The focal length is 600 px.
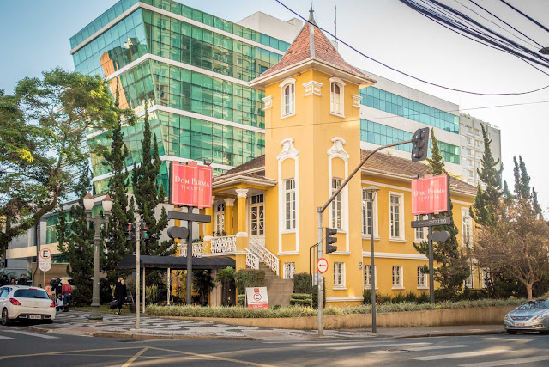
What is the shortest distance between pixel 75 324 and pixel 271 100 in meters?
14.7

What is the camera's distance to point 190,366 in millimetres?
10766

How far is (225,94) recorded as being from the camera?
54781mm

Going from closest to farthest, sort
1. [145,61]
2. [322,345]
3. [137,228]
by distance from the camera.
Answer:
[322,345]
[137,228]
[145,61]

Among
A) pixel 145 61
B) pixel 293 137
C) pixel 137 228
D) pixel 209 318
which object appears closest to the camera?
pixel 137 228

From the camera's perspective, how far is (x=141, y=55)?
49.6 m

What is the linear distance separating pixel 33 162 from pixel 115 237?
6.42 meters

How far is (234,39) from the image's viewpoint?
5631 centimetres

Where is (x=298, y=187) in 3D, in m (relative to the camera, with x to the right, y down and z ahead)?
(1.12, 0.20, 28.64)

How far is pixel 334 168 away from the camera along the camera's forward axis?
2917 cm

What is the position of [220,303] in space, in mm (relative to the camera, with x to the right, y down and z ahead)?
(-2710, 5974, 29891)

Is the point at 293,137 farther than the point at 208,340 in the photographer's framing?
Yes

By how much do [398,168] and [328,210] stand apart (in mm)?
8176

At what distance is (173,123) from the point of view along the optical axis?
49906mm

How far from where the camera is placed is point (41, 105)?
29594mm

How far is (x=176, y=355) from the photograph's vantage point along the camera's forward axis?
12.5 metres

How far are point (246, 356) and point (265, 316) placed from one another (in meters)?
11.1

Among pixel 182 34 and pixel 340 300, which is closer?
pixel 340 300

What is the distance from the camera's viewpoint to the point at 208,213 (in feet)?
108

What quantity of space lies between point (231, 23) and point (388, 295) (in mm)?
33398

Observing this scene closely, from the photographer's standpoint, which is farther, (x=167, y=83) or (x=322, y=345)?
(x=167, y=83)

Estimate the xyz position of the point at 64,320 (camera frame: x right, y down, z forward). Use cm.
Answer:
(-858, 558, 2458)

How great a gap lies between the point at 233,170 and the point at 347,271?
11003 millimetres
